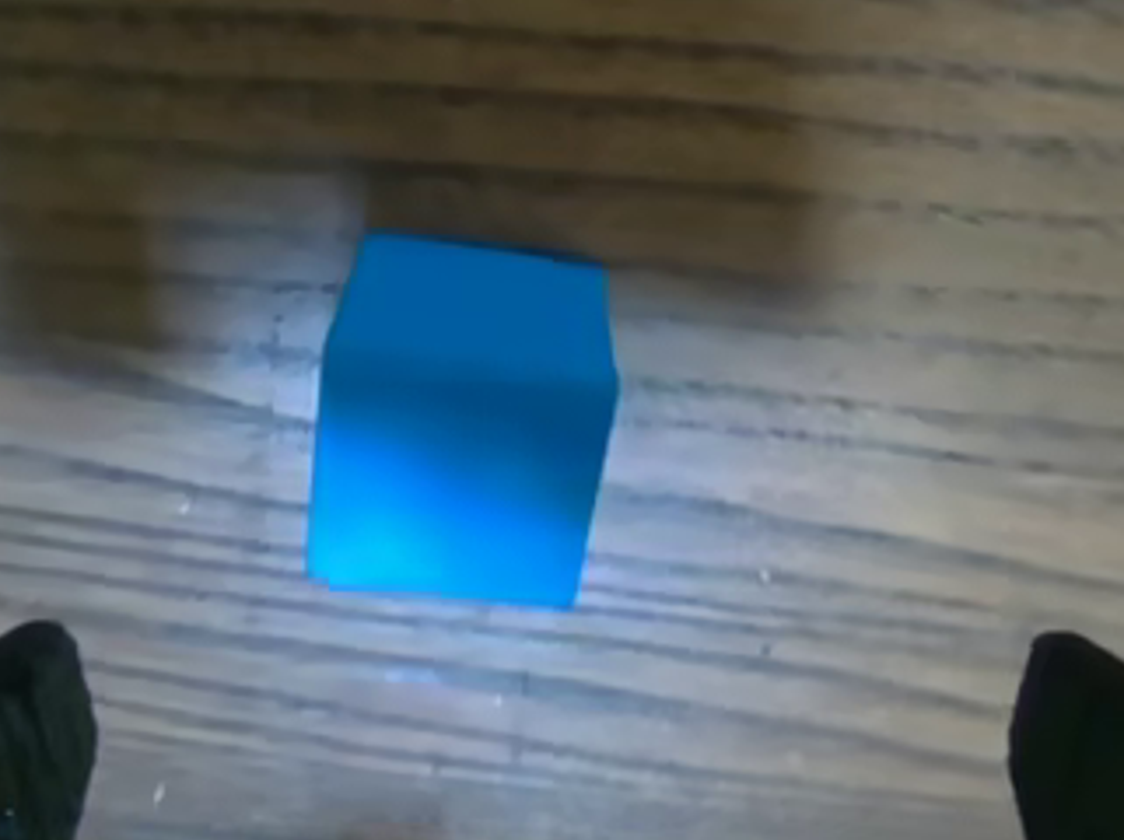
<question>What's the depth to the blue cube at pixel <470, 355> in inches?</question>
<answer>4.0</answer>
<question>How much is the width of the blue cube at pixel <470, 355> in inches?</question>
<answer>1.0</answer>
